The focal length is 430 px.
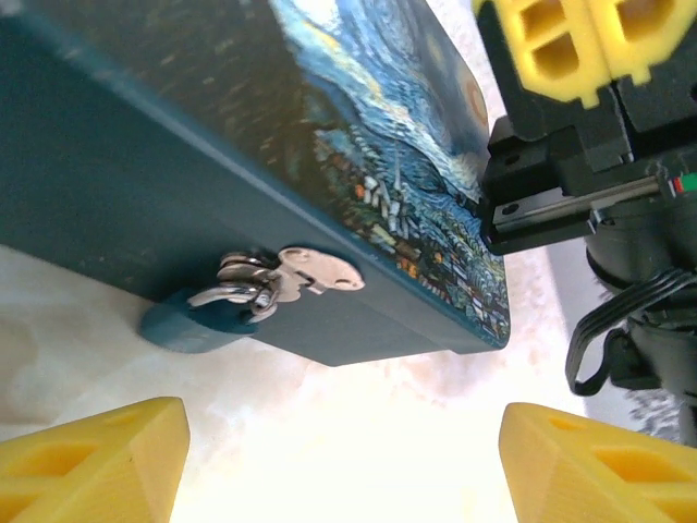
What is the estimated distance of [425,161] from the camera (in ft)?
0.410

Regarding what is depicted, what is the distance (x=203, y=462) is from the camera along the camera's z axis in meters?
0.128

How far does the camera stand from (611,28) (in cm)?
9.7

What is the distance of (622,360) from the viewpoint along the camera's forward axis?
0.189 m

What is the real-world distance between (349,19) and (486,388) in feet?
0.864

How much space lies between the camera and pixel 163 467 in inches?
3.28

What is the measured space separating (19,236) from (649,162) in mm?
156

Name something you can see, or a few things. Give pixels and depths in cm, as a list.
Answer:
- silver hasp (319, 269): 9.3 cm
- small padlock (232, 292): 10.0 cm

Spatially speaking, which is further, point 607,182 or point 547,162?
point 547,162

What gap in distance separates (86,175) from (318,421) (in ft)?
0.417

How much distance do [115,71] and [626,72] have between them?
10.9 centimetres

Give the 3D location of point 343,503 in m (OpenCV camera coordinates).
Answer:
(0.001, 0.094, 0.168)

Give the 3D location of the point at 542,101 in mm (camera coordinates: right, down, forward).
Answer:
(54, -43, 113)

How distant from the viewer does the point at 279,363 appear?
161 mm

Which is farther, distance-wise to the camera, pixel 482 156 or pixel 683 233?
pixel 482 156

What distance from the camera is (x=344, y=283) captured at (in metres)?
0.096

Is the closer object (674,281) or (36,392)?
(36,392)

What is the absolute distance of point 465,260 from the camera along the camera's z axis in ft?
0.426
